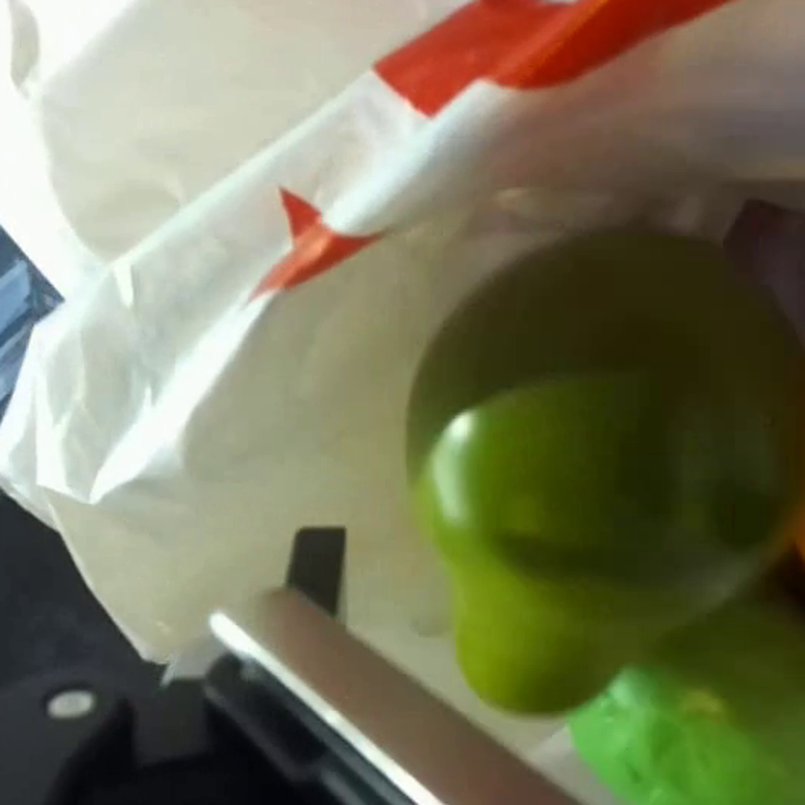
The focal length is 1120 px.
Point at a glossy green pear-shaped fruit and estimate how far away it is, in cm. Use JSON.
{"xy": [614, 413], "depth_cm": 15.1}
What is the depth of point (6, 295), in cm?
400.2
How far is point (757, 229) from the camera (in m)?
0.196
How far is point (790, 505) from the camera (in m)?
0.160
